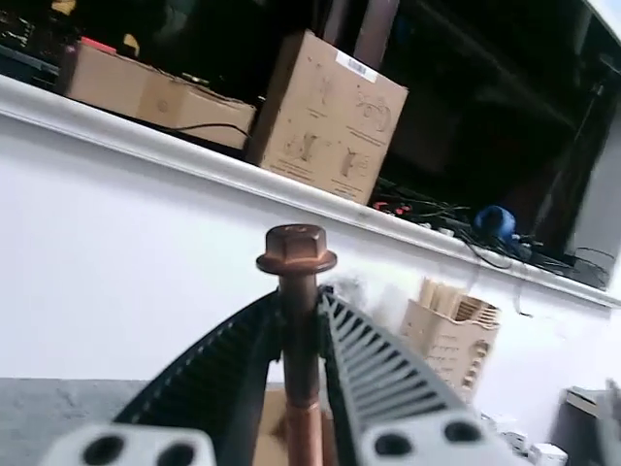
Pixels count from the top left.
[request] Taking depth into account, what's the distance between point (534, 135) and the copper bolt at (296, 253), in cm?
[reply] 121.6
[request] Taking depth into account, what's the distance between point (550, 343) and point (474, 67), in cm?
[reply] 70.0
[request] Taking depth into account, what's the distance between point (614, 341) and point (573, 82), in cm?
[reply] 74.7
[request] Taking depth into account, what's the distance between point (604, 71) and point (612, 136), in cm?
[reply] 17.7
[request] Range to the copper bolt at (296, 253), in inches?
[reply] 4.7
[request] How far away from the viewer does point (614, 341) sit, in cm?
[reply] 127.6
